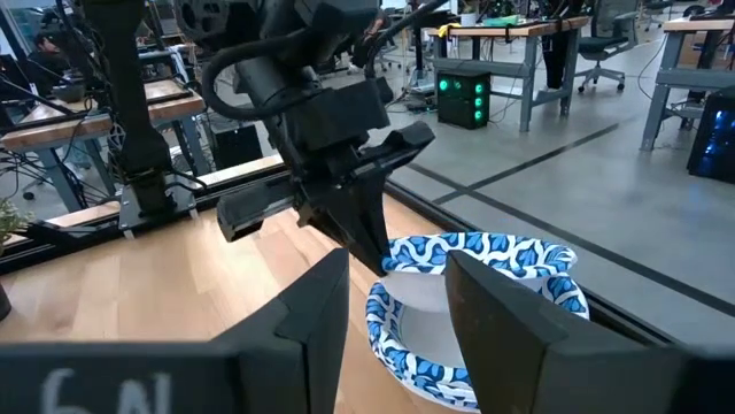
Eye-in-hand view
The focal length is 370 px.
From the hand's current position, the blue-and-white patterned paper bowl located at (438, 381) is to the right.
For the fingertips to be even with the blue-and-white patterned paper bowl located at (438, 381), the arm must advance 10.7 cm.
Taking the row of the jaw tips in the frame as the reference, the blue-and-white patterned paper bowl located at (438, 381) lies below it.
